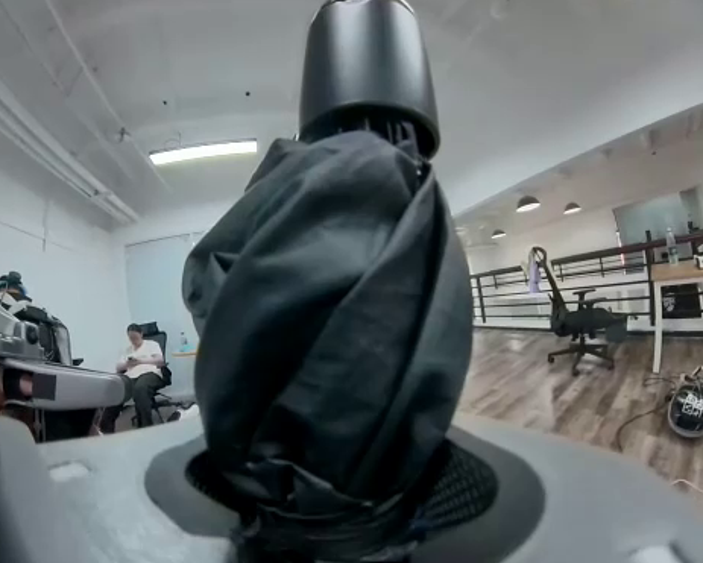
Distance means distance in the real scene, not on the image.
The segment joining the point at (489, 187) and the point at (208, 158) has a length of 435 cm.
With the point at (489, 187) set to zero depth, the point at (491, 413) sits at -193 cm.
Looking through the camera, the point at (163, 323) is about 269 cm away.
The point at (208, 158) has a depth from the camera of 282 cm.
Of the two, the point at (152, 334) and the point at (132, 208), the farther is the point at (132, 208).
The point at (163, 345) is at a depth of 227 cm.
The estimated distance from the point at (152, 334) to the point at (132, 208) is 213 cm.
